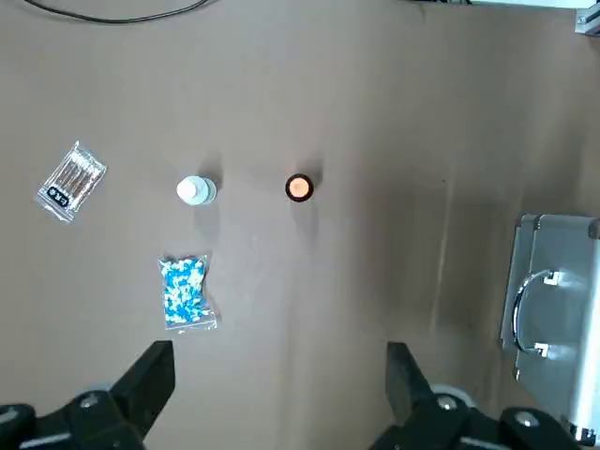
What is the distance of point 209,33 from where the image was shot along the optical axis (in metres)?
0.62

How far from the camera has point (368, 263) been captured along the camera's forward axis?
0.65 m

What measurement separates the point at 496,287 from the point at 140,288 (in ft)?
2.12

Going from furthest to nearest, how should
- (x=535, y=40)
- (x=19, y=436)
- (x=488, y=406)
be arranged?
(x=488, y=406), (x=535, y=40), (x=19, y=436)

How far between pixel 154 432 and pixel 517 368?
0.65 meters

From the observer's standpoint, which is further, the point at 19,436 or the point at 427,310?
the point at 427,310

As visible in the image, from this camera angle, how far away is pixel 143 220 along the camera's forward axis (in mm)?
649

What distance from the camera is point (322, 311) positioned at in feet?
2.17

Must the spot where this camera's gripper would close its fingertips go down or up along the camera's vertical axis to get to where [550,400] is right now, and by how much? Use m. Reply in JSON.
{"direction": "down", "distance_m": 0.165}

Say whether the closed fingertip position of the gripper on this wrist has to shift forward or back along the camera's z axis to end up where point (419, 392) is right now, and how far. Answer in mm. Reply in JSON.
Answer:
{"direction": "back", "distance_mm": 50}

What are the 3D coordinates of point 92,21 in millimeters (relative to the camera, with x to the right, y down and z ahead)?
(-360, -360, 620)

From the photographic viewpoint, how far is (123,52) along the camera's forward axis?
0.62m

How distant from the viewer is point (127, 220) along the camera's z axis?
650mm

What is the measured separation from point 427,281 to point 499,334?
167 millimetres

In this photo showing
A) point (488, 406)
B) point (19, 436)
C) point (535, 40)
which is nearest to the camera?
point (19, 436)

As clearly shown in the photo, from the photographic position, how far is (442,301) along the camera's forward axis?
2.159 feet

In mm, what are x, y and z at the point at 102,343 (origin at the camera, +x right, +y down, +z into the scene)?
(-369, 210, 669)

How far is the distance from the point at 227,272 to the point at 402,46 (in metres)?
0.50

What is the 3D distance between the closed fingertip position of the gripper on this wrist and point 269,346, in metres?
0.54

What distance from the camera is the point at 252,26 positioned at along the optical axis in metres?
0.62

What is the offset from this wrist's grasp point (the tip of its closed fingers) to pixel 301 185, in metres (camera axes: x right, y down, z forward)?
(0.008, -0.118, 0.390)

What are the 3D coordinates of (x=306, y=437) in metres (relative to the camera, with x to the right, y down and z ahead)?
(0.008, 0.391, 0.682)

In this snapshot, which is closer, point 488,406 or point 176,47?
point 176,47

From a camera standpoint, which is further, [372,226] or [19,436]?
[372,226]

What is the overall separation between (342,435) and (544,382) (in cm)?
36.9

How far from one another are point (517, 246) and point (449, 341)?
0.688 feet

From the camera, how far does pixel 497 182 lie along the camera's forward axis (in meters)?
0.64
